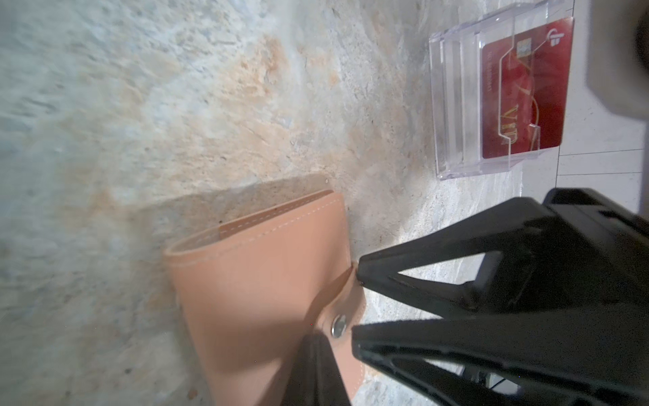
Please report the distance between the lens and the spot at x=558, y=114. Answer: 16.8 cm.
What distance is the spot at x=274, y=364 from the camera at? Answer: 8.9 cm.
Is the distance from the camera to the spot at x=329, y=42 smaller than the distance from the camera to the spot at x=147, y=315? Answer: Nope.
Find which of the spot at x=322, y=154 and the spot at x=441, y=112 lies farther from the camera. Answer: The spot at x=441, y=112.
Guess how far the spot at x=293, y=65 is from the lens. Answer: 9.5 cm.
